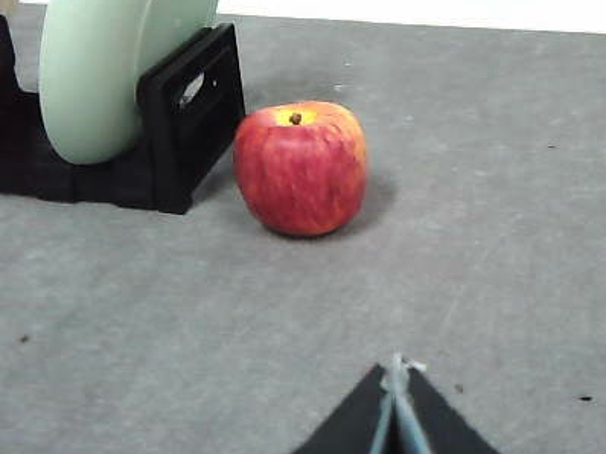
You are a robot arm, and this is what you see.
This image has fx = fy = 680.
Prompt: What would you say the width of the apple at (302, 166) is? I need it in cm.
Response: 6.8

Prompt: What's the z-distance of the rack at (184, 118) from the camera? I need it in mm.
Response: 397

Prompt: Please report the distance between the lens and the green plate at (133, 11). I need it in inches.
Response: 13.1

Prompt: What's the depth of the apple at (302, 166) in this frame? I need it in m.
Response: 0.345

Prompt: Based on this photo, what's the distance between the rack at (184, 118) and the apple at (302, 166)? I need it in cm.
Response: 9.7

